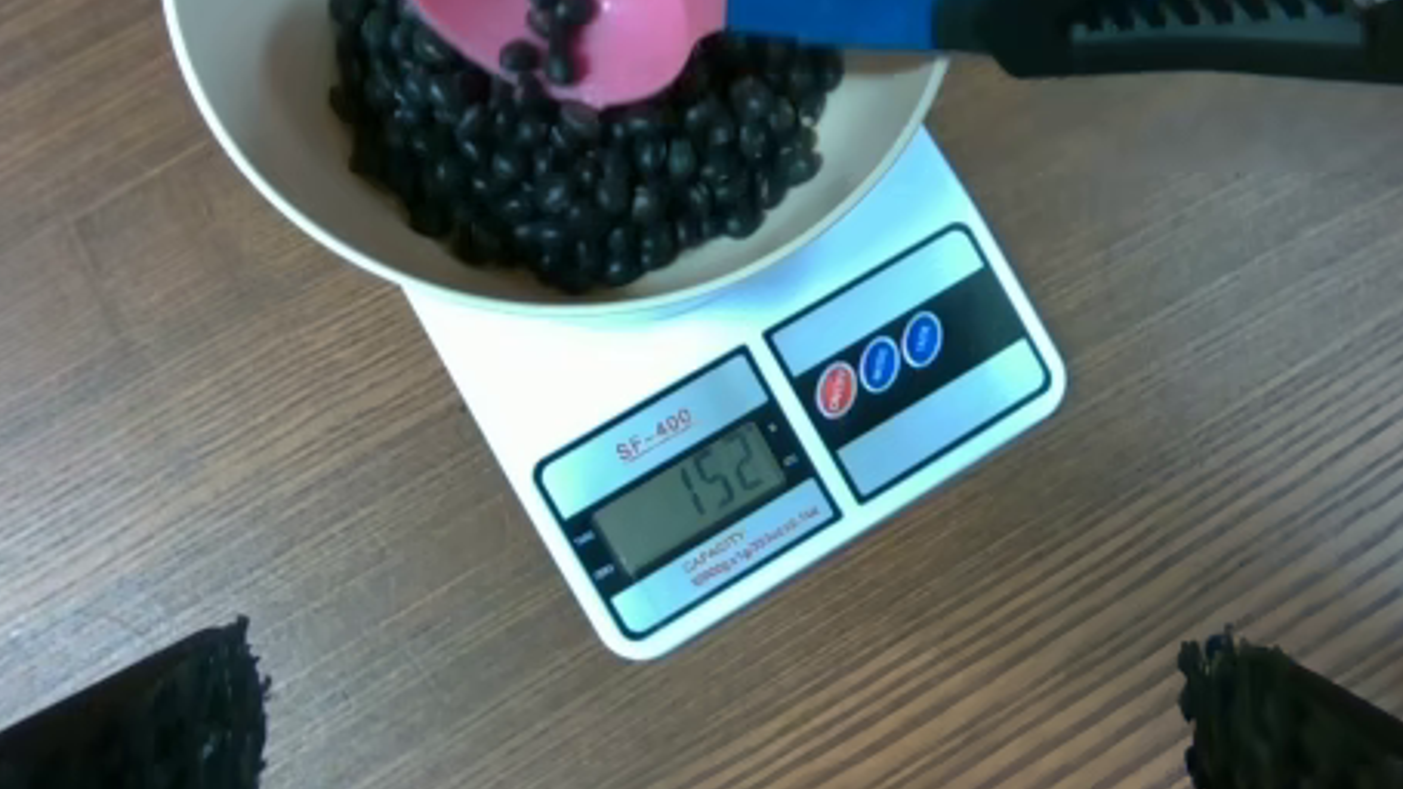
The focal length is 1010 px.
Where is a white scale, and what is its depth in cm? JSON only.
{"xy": [716, 436], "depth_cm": 27.6}
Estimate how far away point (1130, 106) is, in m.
0.32
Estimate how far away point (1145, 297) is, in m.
0.31
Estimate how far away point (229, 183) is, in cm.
29.7
